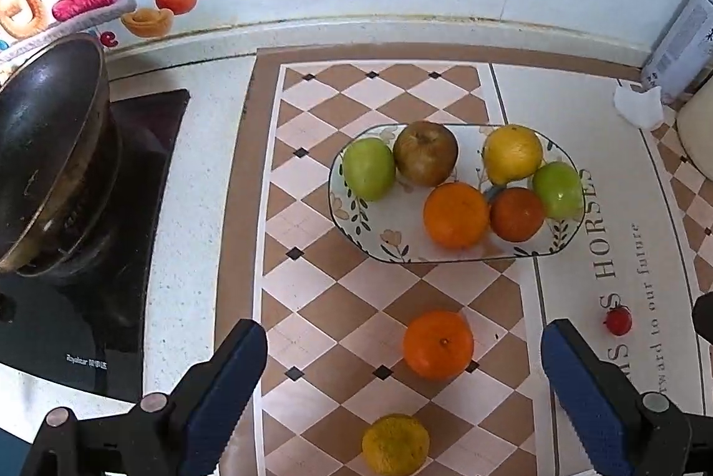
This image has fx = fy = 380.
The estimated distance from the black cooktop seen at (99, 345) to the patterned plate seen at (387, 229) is 36.2cm.
